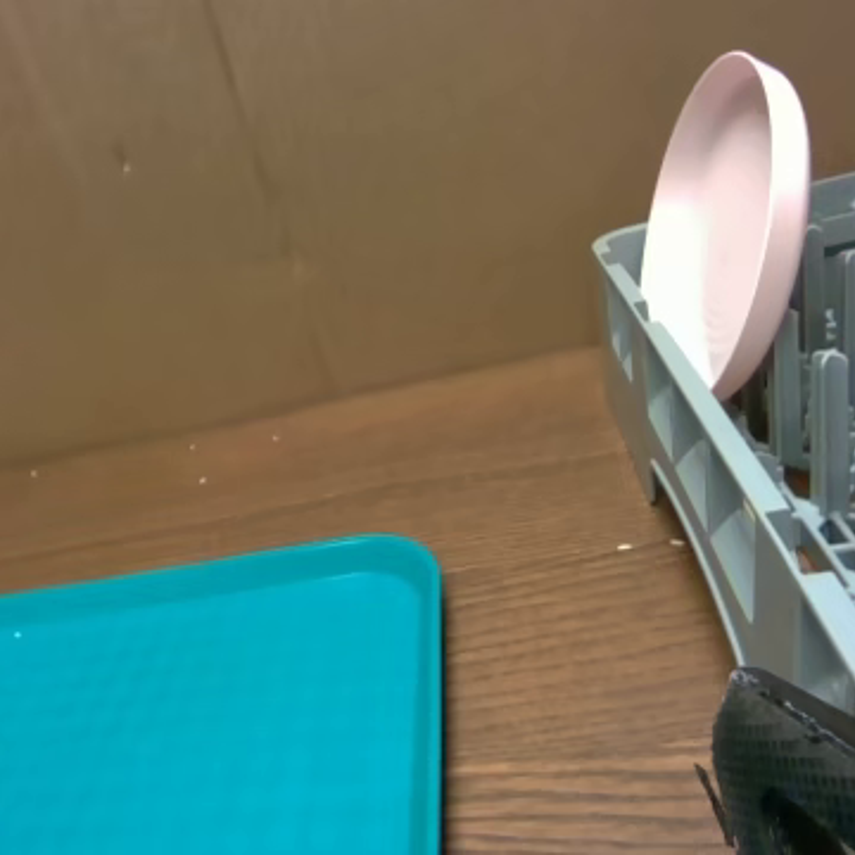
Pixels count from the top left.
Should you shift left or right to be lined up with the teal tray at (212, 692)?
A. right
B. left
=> B.
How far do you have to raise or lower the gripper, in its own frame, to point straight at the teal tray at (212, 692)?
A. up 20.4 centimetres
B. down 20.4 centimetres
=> B.
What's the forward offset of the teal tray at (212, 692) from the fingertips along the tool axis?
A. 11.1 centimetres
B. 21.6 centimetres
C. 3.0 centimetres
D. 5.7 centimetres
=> B.
